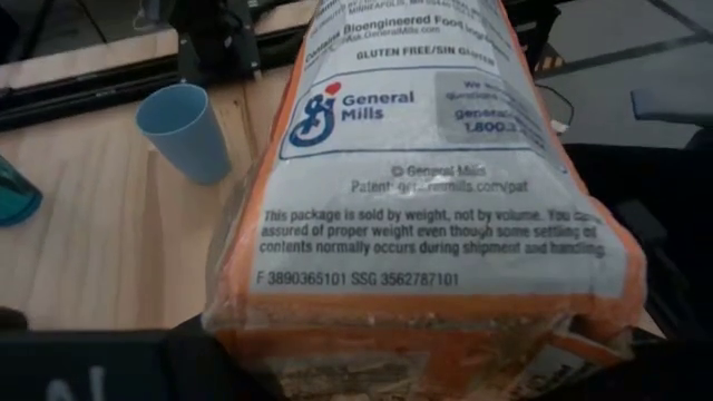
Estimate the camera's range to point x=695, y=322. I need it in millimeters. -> Its depth is about 314 millimeters.
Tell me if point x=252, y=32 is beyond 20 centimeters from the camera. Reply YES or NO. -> YES
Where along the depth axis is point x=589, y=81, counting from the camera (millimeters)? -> I'd estimate 1685 millimeters.
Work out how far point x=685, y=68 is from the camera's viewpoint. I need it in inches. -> The depth is 66.8 inches.
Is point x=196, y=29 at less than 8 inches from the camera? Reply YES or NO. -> NO
